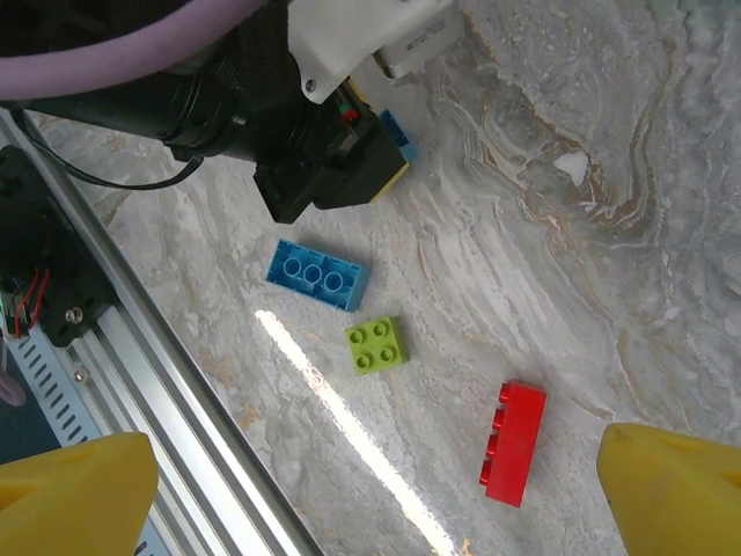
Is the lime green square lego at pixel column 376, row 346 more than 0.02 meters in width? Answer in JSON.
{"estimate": true}

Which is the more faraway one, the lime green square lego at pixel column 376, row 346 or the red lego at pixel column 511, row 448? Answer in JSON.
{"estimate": "lime green square lego"}

